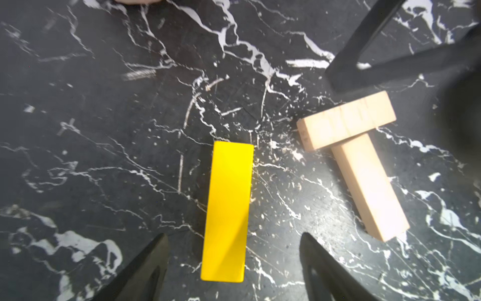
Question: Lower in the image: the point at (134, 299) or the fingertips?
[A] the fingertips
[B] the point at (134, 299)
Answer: [B] the point at (134, 299)

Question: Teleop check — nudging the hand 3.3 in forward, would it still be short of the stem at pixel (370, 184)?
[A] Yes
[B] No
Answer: [B] No

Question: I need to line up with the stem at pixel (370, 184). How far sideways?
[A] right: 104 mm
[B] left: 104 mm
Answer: [A] right: 104 mm

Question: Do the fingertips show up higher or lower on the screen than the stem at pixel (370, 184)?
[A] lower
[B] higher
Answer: [A] lower

